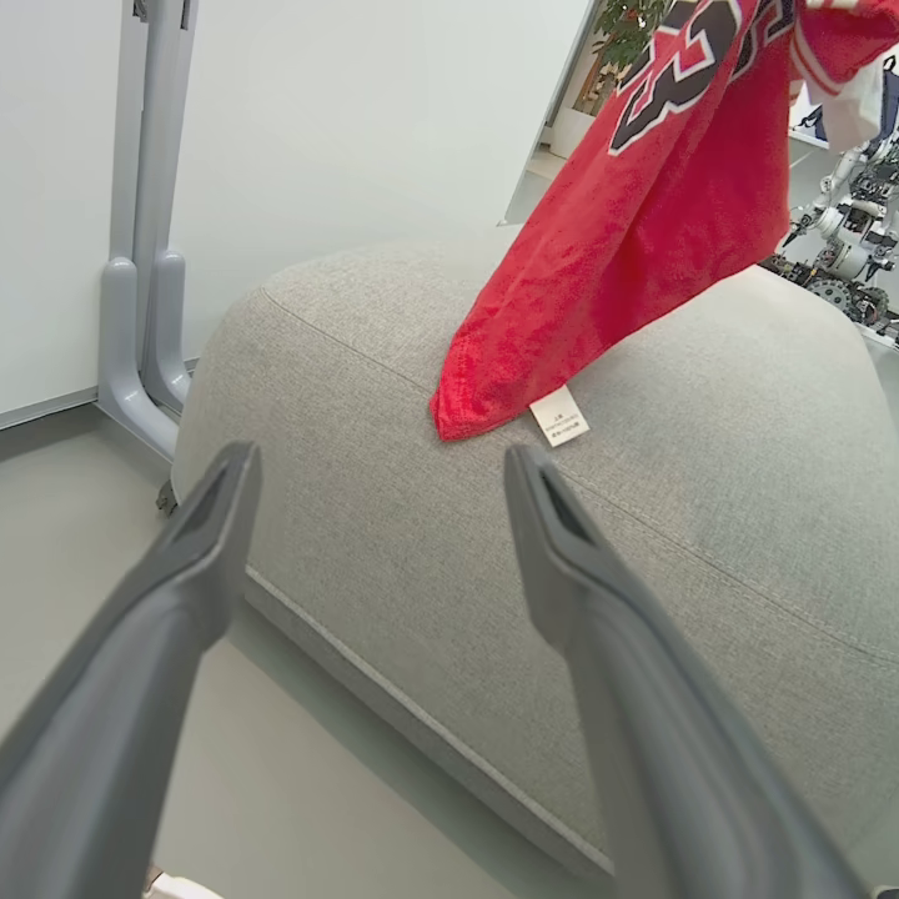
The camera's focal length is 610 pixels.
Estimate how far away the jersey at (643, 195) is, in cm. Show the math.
Physical size ~ 11.8 cm
Edges: (574, 150), (749, 266)
Apparent size = sqrt((749 - 574)**2 + (266 - 150)**2) = 210 px
Distance from the camera = focal length * physical size / apparent size = 610 * 11.8 / 210 = 34.3 cm
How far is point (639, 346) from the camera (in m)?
0.482
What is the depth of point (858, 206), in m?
2.663
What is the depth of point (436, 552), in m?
0.406
